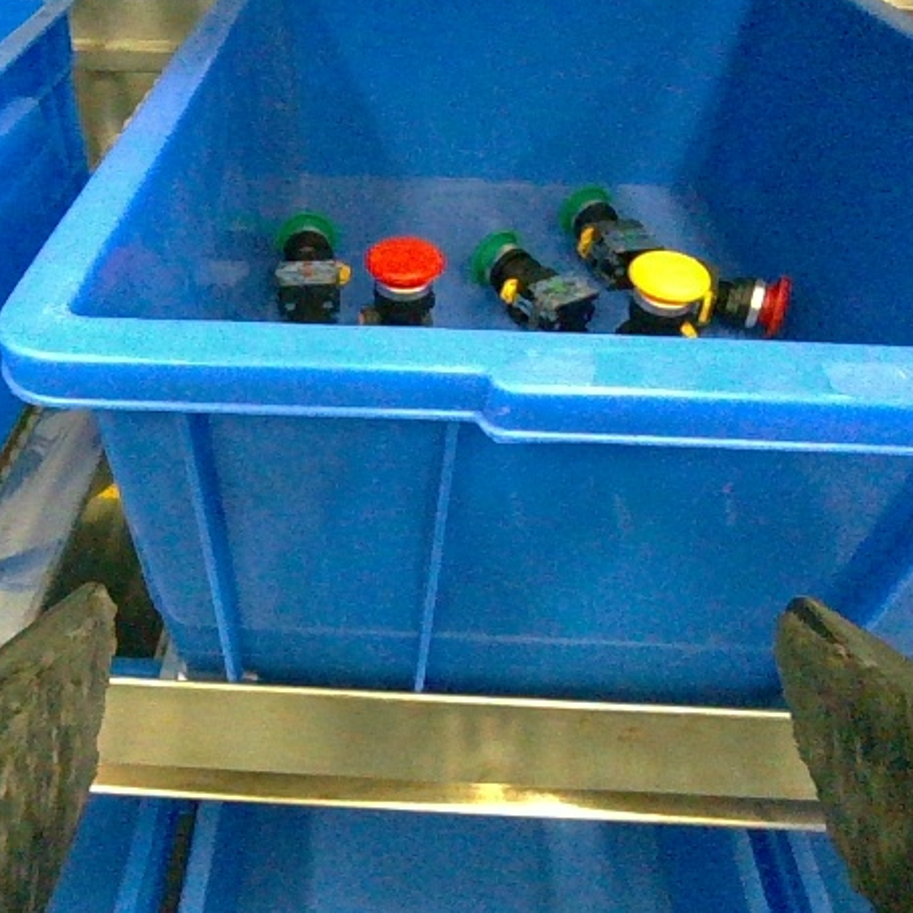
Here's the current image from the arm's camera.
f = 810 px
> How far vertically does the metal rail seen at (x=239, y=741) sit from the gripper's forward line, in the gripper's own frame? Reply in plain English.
Relative to where the jaws point in the wrist view, the metal rail seen at (x=239, y=741) is 16.9 cm down.
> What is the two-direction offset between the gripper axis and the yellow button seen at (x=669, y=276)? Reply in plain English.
The alignment correction needed for the yellow button seen at (x=669, y=276) in the tool frame is 14.4 cm right and 6.2 cm down.
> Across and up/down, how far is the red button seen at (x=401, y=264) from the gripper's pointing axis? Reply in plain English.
In the gripper's own frame, pointing the fingers straight at the red button seen at (x=401, y=264) calls for a shift of 1.1 cm right and 6.0 cm down.
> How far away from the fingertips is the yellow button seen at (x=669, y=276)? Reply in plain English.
The yellow button seen at (x=669, y=276) is located 34.7 cm from the end effector's fingertips.
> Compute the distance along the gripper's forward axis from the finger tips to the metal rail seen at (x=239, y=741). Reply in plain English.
Counting only the direction the gripper points, the metal rail seen at (x=239, y=741) is ahead of the jaw tips by 11.7 cm.
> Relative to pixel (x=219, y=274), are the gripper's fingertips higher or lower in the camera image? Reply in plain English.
The gripper's fingertips are lower in the camera image.
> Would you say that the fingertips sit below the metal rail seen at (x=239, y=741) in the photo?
No.
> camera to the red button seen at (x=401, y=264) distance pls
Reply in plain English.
The z-distance from the camera to the red button seen at (x=401, y=264) is 40.9 cm.
